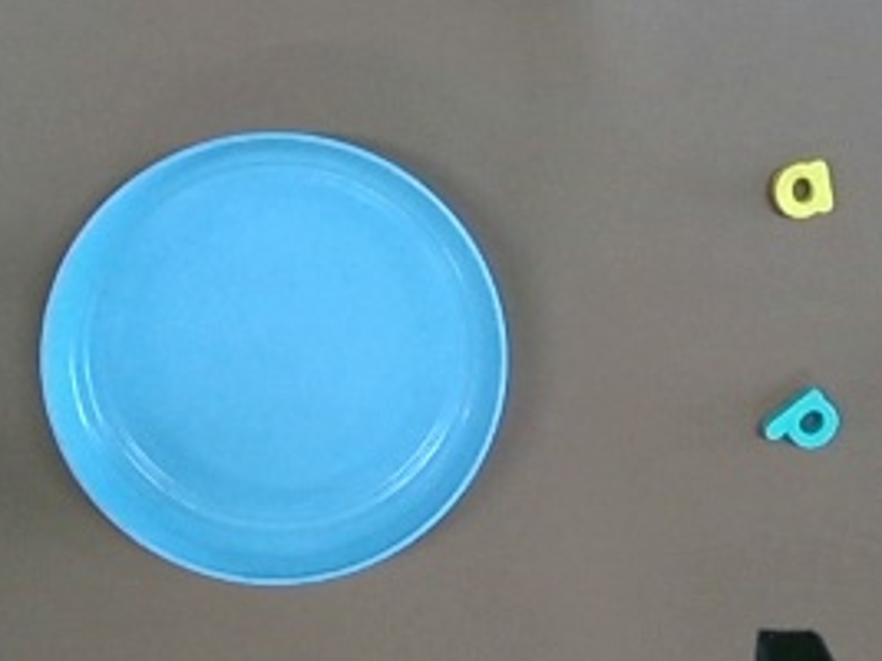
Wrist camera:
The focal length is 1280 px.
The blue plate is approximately 19.6cm in width.
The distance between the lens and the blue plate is 56.3cm.
